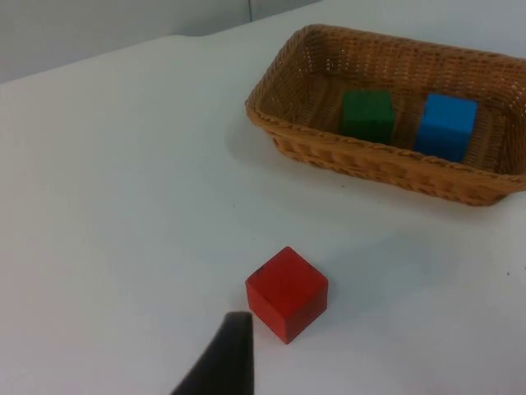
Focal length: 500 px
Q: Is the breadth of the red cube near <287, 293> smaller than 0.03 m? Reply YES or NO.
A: NO.
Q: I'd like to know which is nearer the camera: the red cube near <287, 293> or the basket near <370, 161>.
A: The red cube.
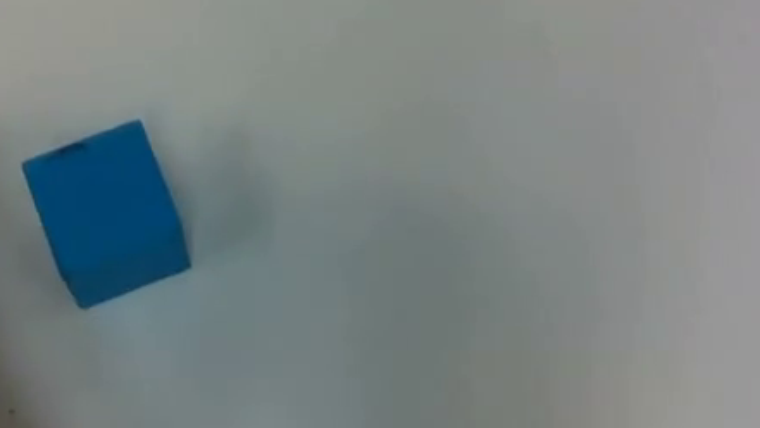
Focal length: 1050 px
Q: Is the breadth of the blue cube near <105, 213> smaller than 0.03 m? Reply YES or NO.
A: NO.
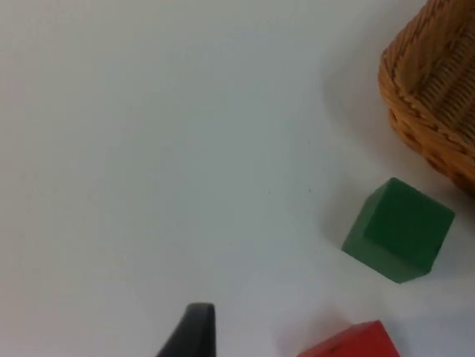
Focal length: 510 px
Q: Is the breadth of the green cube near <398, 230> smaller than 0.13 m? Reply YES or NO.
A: YES.
